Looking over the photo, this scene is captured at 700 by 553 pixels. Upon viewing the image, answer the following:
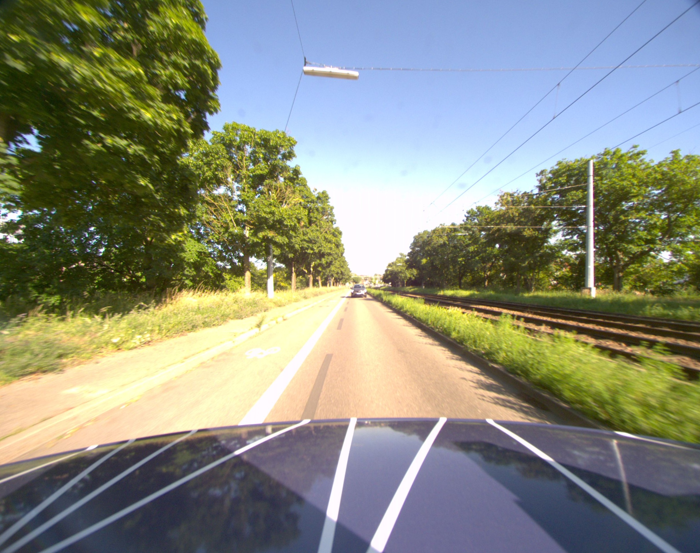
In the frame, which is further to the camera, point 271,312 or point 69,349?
point 271,312

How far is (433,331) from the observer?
7844 mm

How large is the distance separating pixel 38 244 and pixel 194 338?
12.1 meters

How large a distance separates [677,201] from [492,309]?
19.0 metres

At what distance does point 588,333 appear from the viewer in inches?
296

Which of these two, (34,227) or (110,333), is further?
(34,227)

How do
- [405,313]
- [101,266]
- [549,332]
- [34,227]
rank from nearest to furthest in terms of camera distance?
[549,332], [405,313], [34,227], [101,266]

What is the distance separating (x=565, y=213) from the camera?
2467 cm

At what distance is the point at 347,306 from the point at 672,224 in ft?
87.9

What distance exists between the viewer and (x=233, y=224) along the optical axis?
15.1m

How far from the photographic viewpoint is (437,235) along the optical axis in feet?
168

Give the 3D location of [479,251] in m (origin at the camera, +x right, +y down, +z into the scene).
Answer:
(21.38, -3.97, 43.37)

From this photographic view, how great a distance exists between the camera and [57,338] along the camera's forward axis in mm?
6138

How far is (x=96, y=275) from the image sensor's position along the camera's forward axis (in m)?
16.8

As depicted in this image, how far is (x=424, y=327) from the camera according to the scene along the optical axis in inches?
342

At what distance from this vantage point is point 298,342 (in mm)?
7775

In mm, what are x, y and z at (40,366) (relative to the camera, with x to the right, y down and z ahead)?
(-5490, 1602, 4733)

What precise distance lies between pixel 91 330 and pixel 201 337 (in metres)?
2.56

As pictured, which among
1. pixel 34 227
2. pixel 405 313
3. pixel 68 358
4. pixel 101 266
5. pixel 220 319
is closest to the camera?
pixel 68 358

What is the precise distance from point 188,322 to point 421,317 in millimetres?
7801

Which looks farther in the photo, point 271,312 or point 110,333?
point 271,312

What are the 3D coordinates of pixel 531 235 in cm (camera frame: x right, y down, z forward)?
(1800, -398, 2610)

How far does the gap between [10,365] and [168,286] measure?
15.7 m
